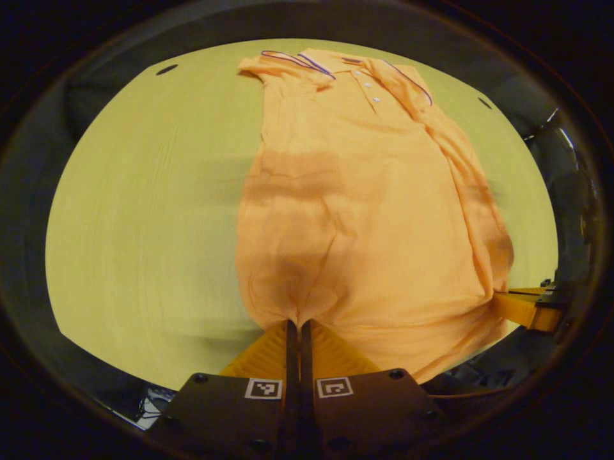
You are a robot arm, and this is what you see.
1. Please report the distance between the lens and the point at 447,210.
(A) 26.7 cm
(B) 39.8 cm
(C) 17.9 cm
C
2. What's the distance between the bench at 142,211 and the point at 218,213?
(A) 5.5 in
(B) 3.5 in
B
